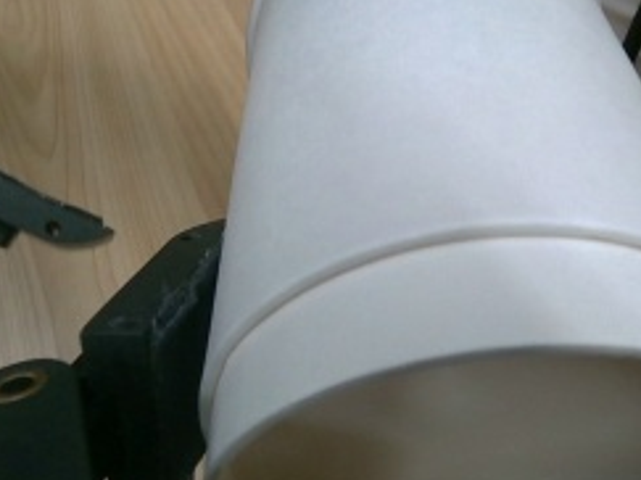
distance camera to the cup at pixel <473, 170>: 0.056m
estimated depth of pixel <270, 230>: 0.065m
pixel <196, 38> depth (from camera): 0.287m
